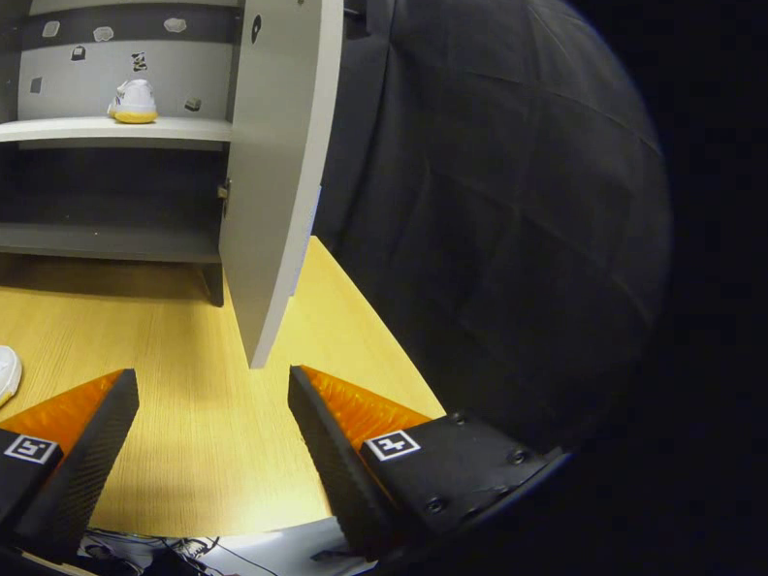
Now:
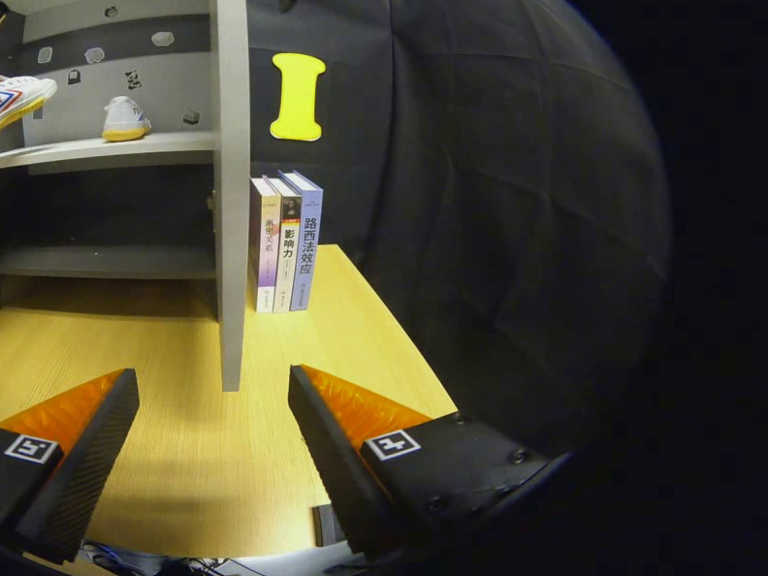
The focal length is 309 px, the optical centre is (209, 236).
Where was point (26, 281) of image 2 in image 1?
[11, 260]
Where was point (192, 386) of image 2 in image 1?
[194, 365]
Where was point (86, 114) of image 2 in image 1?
[87, 92]
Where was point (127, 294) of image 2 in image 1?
[118, 275]
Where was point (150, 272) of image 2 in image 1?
[154, 254]
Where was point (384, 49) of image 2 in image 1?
[378, 56]
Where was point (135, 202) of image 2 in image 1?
[125, 183]
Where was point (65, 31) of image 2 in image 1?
[75, 7]
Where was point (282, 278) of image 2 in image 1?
hidden
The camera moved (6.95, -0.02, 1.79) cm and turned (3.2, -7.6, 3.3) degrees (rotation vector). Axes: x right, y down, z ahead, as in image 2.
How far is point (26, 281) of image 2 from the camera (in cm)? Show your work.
Match in image 1: (11, 260)
Lens distortion: too large to triangulate
Depth by eye: about 64.4 cm
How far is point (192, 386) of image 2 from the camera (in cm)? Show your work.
Match in image 1: (194, 365)
Lens distortion: too large to triangulate
Depth by eye: about 38.6 cm
